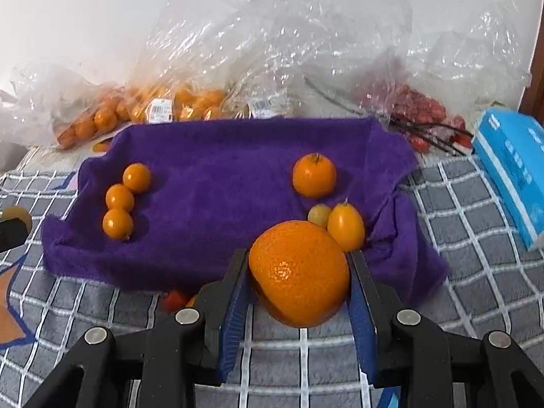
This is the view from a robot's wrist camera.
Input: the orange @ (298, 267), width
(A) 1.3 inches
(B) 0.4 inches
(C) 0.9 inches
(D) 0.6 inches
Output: (A) 1.3 inches
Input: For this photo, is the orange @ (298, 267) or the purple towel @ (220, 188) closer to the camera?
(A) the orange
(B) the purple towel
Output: (A) the orange
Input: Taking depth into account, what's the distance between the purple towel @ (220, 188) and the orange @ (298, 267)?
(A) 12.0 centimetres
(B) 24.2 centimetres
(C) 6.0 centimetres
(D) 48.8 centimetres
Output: (B) 24.2 centimetres
